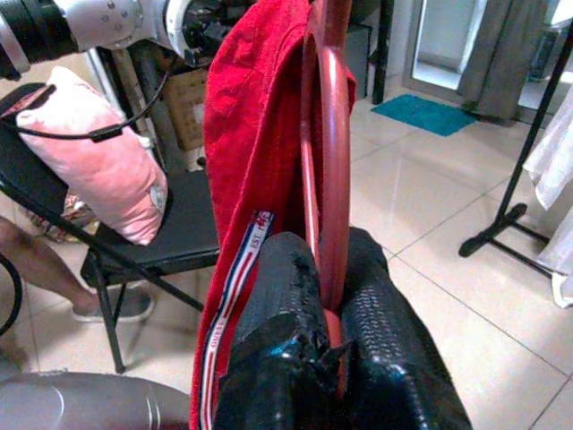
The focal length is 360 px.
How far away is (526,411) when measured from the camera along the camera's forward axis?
2.709 feet

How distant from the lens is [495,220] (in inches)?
46.90

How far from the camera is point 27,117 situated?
2.295 feet

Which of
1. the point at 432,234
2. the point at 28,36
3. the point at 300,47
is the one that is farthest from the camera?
the point at 432,234

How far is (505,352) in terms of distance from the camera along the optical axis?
92.0 cm

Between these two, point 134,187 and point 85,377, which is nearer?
point 85,377

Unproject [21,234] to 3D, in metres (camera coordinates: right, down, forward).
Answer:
(-0.701, 0.062, 0.940)

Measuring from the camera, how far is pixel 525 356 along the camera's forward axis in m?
0.909

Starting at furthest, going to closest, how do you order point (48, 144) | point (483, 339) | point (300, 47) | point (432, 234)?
point (432, 234), point (483, 339), point (48, 144), point (300, 47)

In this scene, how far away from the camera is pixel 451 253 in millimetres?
1164

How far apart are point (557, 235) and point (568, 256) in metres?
0.065

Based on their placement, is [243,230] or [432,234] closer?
[243,230]

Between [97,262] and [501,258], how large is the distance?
45.40 inches

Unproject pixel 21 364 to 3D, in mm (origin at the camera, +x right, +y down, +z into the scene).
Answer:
(-780, 448, 1049)

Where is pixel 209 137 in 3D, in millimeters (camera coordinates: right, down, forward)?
(-40, -37, 181)

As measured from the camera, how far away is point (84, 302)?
112.9 centimetres

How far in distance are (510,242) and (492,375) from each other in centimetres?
47.7

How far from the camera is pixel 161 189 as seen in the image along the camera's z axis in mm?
895

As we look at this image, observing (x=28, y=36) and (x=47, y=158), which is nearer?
(x=28, y=36)

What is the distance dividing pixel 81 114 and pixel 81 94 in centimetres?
6.5

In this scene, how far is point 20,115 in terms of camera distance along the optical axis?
0.701 metres

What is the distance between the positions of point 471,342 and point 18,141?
1152 millimetres

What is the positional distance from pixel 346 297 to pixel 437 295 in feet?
3.619
